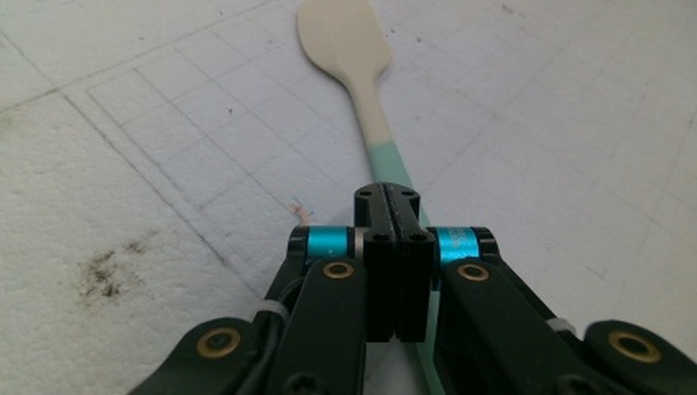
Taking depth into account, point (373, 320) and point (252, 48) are 136 mm apart.
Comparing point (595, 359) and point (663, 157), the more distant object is point (663, 157).
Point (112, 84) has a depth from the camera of 137 mm.
